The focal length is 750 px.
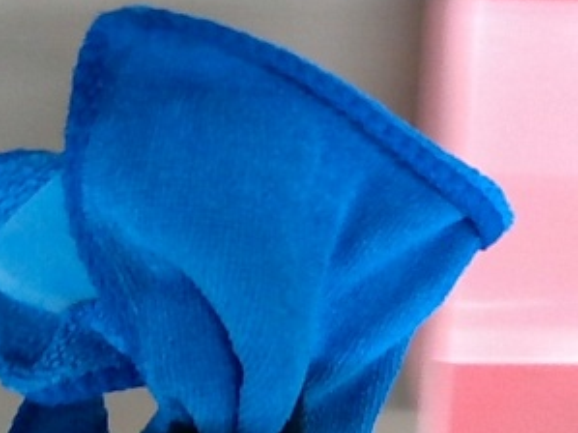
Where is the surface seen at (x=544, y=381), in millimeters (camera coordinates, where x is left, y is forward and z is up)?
(-147, 440, -94)

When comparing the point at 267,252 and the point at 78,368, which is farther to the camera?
the point at 78,368

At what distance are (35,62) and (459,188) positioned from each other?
296 millimetres

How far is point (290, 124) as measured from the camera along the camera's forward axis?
14.7 centimetres

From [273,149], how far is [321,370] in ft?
0.145

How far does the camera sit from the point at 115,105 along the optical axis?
149 millimetres

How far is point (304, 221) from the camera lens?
0.466ft

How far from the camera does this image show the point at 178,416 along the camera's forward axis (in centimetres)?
14.1

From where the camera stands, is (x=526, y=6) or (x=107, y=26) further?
(x=526, y=6)

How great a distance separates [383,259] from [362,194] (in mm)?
14

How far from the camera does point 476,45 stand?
0.384 m

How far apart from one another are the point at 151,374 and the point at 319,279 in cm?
3.6

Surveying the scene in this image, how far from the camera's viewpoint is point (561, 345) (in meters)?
0.448

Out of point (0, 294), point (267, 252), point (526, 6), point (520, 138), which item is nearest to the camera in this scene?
point (267, 252)

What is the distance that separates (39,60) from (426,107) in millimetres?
205

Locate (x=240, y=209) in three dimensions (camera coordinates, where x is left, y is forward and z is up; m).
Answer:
(0.009, 0.140, 0.001)

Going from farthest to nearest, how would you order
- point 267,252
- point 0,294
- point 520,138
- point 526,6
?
point 520,138
point 526,6
point 0,294
point 267,252

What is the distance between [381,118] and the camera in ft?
0.502

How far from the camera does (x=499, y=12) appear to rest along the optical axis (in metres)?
0.378

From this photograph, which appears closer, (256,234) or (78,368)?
(256,234)

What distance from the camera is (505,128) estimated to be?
1.312 ft

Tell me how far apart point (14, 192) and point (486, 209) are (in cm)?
10.1

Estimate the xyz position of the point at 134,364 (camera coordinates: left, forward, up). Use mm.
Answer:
(30, 150, -29)
